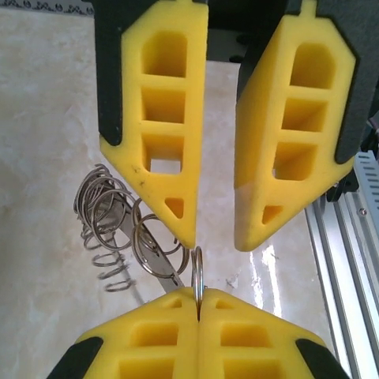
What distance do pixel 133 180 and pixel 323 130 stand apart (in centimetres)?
5.0

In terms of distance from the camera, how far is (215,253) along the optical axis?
35.3cm

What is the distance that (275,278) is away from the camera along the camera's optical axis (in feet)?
1.14

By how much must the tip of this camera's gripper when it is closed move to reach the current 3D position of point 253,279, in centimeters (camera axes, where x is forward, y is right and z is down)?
(25.0, 6.9, 6.5)

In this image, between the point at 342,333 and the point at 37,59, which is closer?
the point at 342,333

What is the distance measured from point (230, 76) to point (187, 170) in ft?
1.56

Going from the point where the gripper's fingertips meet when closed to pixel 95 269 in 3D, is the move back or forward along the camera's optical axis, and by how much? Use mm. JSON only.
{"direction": "forward", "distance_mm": 238}

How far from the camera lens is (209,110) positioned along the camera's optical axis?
468 mm

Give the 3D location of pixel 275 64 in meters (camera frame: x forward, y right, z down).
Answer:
(0.075, 0.021, -0.030)

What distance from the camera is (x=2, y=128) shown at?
0.41 meters

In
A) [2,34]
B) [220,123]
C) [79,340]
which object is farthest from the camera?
[2,34]

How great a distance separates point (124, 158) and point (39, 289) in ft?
0.96

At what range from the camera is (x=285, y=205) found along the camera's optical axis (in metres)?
0.08

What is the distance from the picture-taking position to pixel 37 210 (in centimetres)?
35.9

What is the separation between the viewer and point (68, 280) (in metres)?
0.32

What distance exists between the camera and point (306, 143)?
7.9 centimetres

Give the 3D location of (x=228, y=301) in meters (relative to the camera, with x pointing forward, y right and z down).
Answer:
(0.081, 0.010, 0.029)

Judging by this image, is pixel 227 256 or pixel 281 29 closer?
pixel 281 29

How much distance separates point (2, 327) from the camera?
0.968ft

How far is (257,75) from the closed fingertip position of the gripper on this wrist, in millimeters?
72

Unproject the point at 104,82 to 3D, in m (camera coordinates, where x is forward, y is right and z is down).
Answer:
(0.075, -0.020, -0.026)

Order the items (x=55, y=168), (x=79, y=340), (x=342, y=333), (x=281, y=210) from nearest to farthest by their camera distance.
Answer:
(x=79, y=340) < (x=281, y=210) < (x=342, y=333) < (x=55, y=168)

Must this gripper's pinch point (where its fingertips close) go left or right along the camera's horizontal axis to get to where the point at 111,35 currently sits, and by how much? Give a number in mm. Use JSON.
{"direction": "left", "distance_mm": 21}

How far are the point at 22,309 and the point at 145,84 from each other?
310mm

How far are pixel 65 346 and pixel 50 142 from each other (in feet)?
0.81

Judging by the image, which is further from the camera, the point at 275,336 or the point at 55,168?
the point at 55,168

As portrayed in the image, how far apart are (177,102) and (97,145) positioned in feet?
1.17
